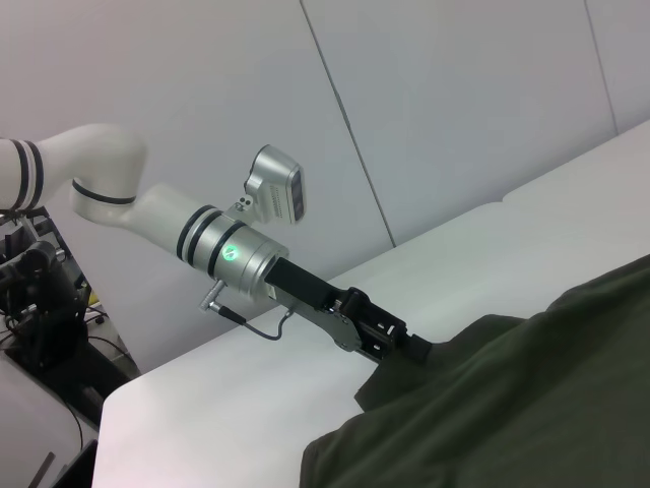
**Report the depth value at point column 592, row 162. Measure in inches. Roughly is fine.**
Maybe 35in.

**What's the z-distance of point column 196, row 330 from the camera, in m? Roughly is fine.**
0.88m.

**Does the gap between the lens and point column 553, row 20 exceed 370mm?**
yes

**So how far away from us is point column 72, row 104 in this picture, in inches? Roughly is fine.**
Close to 30in.

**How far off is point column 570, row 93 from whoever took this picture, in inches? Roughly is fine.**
I'd say 36in.

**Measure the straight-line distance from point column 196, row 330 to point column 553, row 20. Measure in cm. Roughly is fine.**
Somewhere around 67cm.

